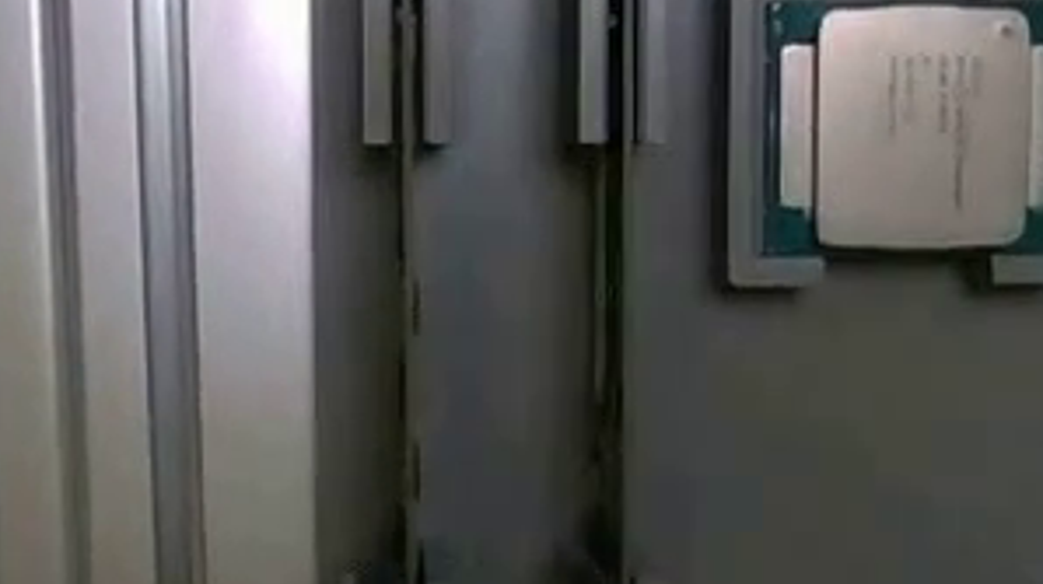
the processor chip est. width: 1.5 inches
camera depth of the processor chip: 9.4 inches
